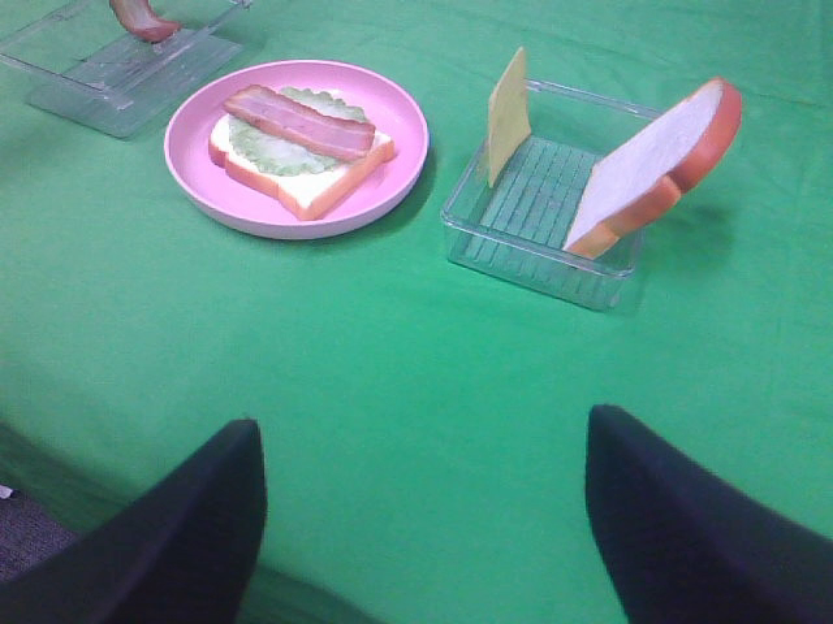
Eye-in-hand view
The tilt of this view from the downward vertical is 38°.
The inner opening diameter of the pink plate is 0.199 metres.
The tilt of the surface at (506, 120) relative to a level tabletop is 77°.
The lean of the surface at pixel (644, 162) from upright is 28°.
